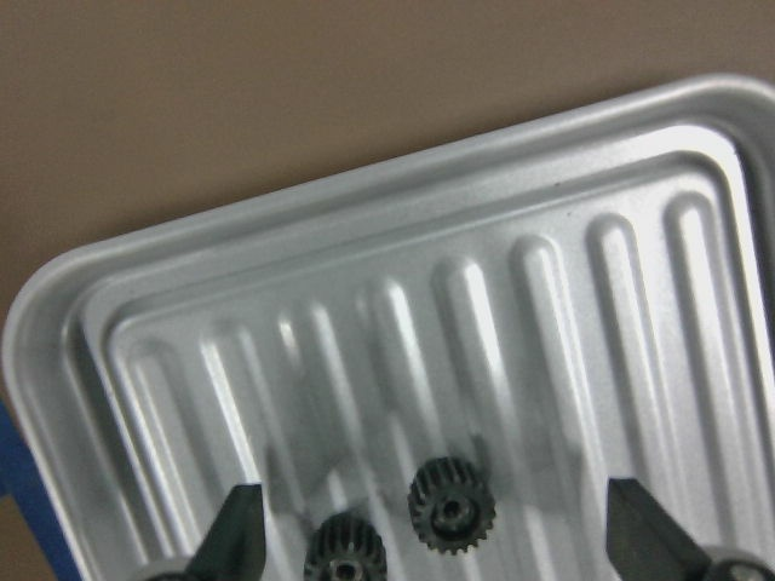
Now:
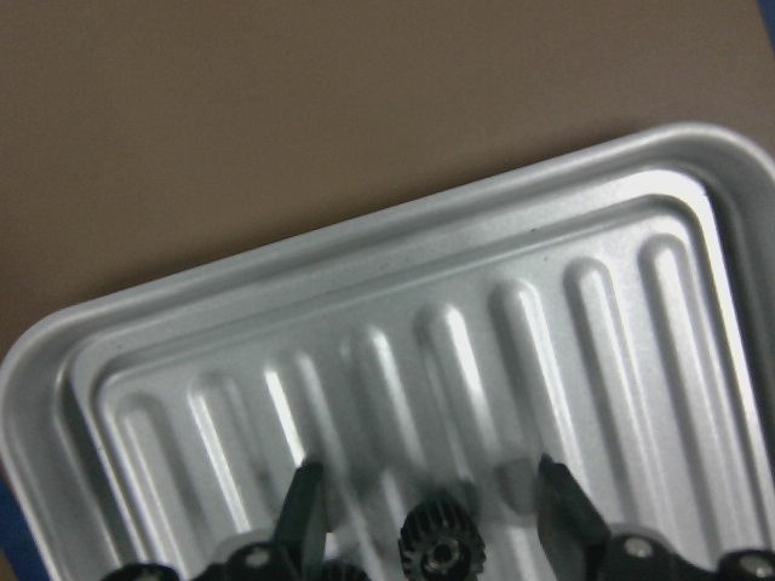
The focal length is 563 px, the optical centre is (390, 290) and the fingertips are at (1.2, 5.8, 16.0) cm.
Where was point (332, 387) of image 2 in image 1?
[346, 340]
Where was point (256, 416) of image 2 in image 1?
[268, 367]
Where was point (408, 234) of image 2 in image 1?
[429, 183]
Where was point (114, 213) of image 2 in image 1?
[126, 152]
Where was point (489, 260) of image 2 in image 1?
[511, 214]
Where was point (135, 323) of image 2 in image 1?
[147, 267]
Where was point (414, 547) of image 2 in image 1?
[424, 501]
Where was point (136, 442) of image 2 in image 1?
[146, 389]
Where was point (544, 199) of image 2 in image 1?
[569, 151]
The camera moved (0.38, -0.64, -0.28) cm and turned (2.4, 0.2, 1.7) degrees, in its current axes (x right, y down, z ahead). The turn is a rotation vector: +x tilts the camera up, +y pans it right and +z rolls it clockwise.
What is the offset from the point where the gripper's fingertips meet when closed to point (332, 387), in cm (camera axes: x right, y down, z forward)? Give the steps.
Match in image 1: (346, 340)
Lens distortion: small
With the camera's turn undone = (346, 340) rotated by (-2.4, -0.2, -1.7) degrees = (346, 365)
Parallax in y = 365 - 387 = -22 px
Pixels from centre = 365 - 290 = 75 px
Depth = (focal length × move down - pixels from centre × move ahead) / parallax = (563 × (-0.64) - 75 × (-0.28)) / (-22) = (-360.32 - (-21)) / (-22) = -339.32 / (-22) = 15.4 cm
Right of the camera = (x - centre x) × depth / focal length = (332 - 390) × 15.4 / 563 = -1.6 cm
Down from the camera = (y - centre y) × depth / focal length = (387 - 290) × 15.4 / 563 = 2.7 cm
From the fingertips = (right, down, depth) - fingertips = (-1.6, 2.7, 15.4) - (1.2, 5.8, 16.0) = (-2.8, -3.1, -0.6) cm
Between the fingers? no
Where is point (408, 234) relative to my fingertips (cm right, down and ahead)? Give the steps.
Match in image 1: (429, 183)
Lens distortion: small
With the camera's turn undone = (429, 183) rotated by (-2.4, -0.2, -1.7) degrees = (424, 206)
Parallax in y = 206 - 234 = -28 px
Pixels from centre = 206 - 290 = -84 px
Depth = (focal length × move down - pixels from centre × move ahead) / parallax = (563 × (-0.64) - (-84) × (-0.28)) / (-28) = (-360.32 - 23.52) / (-28) = -383.84 / (-28) = 13.7 cm
Right of the camera = (x - centre x) × depth / focal length = (408 - 390) × 13.7 / 563 = 0.4 cm
Down from the camera = (y - centre y) × depth / focal length = (234 - 290) × 13.7 / 563 = -1.4 cm
From the fingertips = (right, down, depth) - fingertips = (0.4, -1.4, 13.7) - (1.2, 5.8, 16.0) = (-0.8, -7.2, -2.3) cm
Between the fingers? no
